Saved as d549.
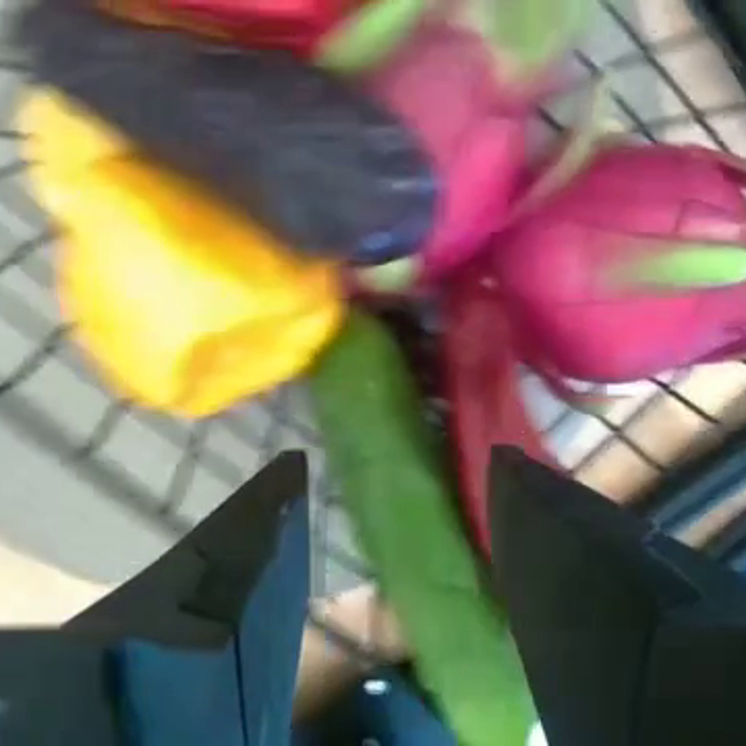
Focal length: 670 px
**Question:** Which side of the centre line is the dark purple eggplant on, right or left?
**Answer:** Left

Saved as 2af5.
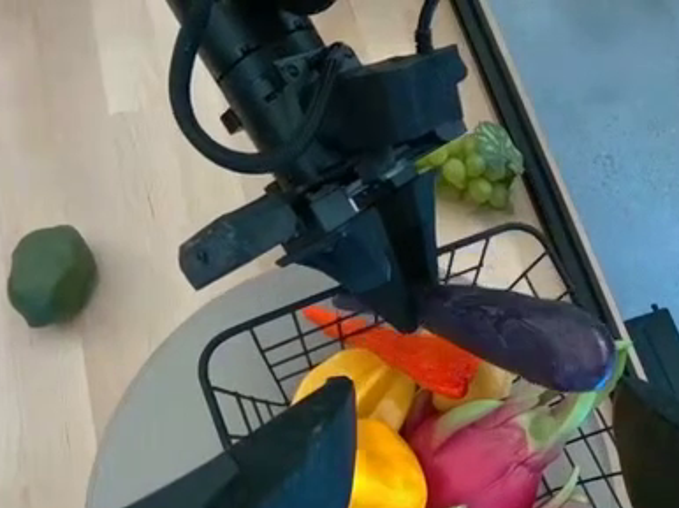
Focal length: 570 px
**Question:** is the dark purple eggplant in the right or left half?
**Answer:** Right

